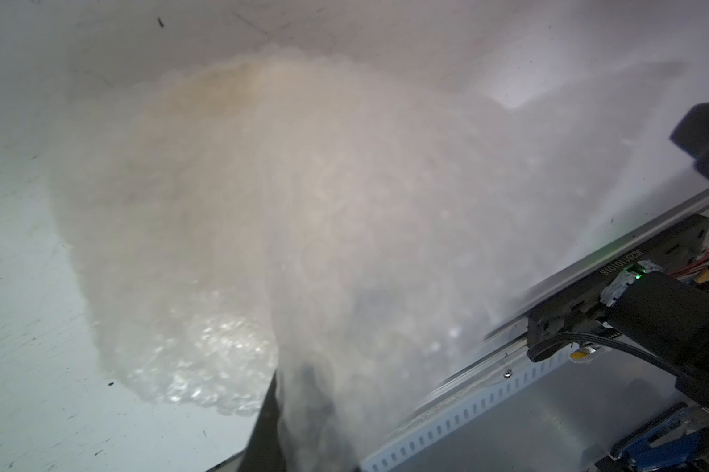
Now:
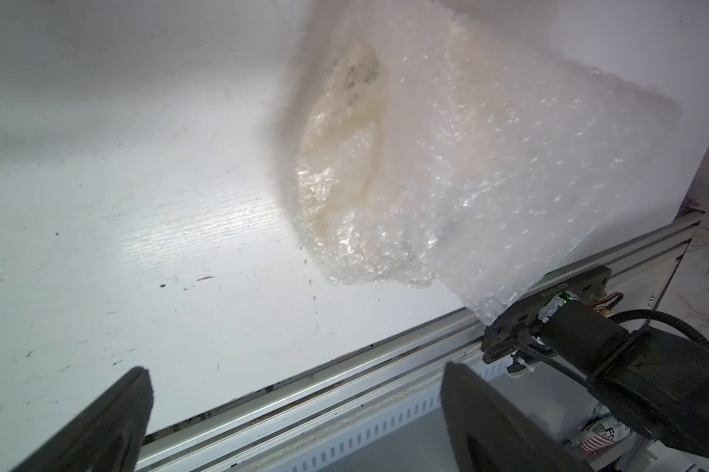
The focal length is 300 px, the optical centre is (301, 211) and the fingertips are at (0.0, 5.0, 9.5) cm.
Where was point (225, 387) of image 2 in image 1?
[220, 446]
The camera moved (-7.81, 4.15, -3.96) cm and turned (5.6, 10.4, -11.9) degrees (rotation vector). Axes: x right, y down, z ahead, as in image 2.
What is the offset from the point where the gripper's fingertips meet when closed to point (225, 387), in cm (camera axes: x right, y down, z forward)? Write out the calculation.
Match in image 1: (220, 446)
Lens distortion: small
With the camera's turn undone = (220, 446) rotated by (-5.6, -10.4, 11.9) degrees = (87, 490)
Parallax in x = 87 - 225 = -138 px
Pixels from centre = 87 - 301 = -214 px
Depth = (focal length * move right - pixels from centre * move ahead) / parallax = (300 * (-7.81) - (-214) * (-3.96)) / (-138) = (-2343 - 847.44) / (-138) = -3190.44 / (-138) = 23.1 cm
Right of the camera ≈ -5.9 cm
Down from the camera ≈ 12.7 cm
Offset = (right, down, depth) - fingertips = (-5.9, 12.7, 23.1) - (0.0, 5.0, 9.5) = (-5.9, 7.7, 13.6) cm
Between the fingers? no
